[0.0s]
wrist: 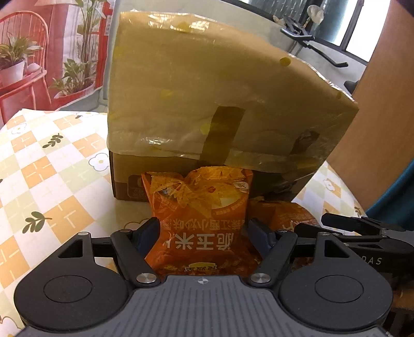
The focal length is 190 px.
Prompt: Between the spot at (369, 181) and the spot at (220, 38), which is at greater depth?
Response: My answer is the spot at (369, 181).

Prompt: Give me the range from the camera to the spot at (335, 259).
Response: Its depth is about 6.1 cm.

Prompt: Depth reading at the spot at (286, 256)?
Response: Around 7.1 cm.

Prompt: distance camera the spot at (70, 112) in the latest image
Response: 33.9 cm or so.

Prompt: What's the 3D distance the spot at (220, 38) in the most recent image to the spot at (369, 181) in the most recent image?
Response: ~57.4 cm

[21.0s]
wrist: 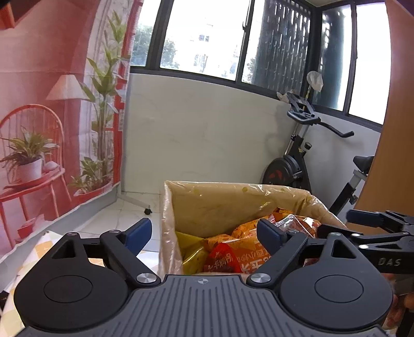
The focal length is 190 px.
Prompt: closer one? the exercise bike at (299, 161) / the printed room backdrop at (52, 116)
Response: Should be the printed room backdrop.

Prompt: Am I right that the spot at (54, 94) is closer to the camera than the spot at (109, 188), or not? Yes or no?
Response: Yes

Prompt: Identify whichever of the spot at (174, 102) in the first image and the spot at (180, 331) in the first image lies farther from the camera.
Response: The spot at (174, 102) in the first image.

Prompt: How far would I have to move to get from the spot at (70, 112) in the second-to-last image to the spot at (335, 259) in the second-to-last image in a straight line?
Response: Approximately 48.6 cm.

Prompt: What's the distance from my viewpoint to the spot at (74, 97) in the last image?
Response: The spot at (74, 97) in the last image sits about 74.3 cm away.

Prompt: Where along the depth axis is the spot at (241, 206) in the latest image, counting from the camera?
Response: The camera is 34.3 cm from the spot at (241, 206) in the latest image.

